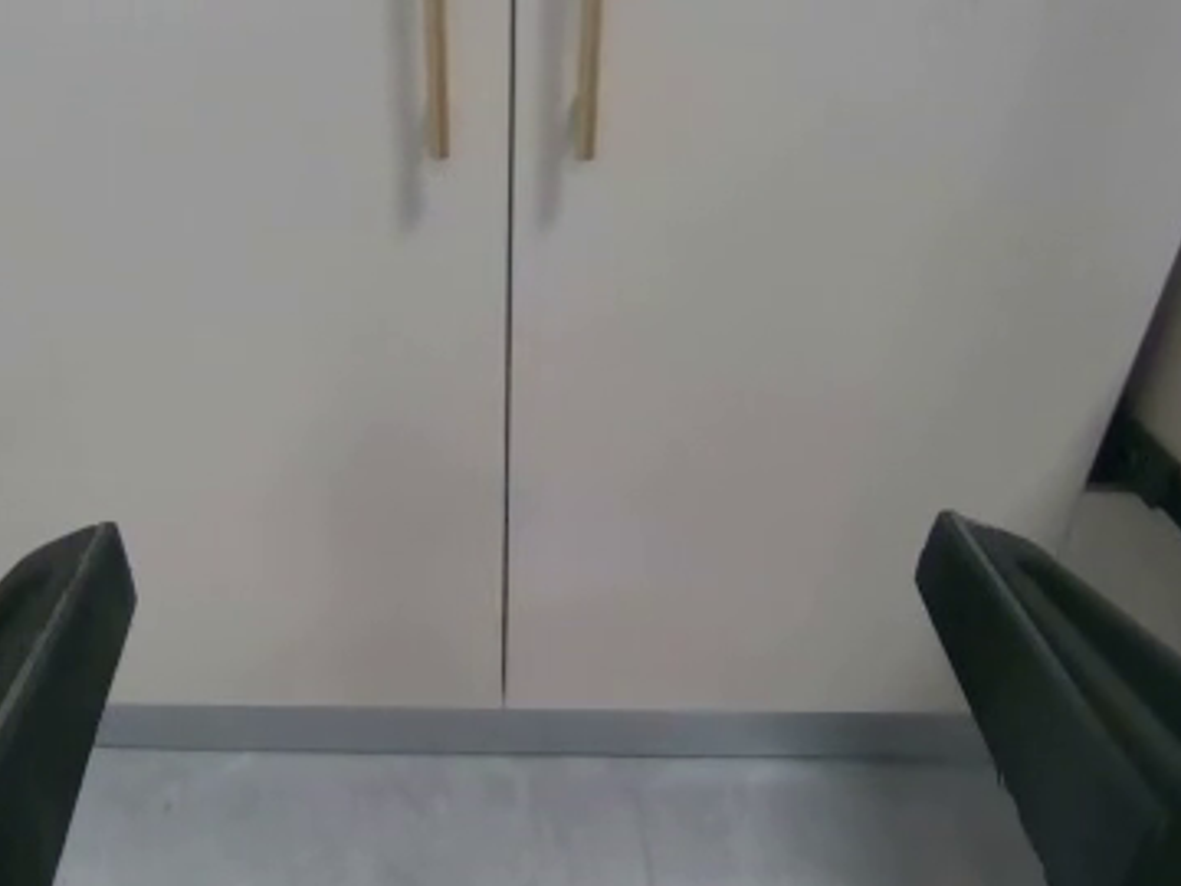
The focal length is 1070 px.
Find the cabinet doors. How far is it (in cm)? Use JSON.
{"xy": [723, 326], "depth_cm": 68.9}
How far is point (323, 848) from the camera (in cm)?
95.8
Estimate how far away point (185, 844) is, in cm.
96.2
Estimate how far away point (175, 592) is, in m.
0.86
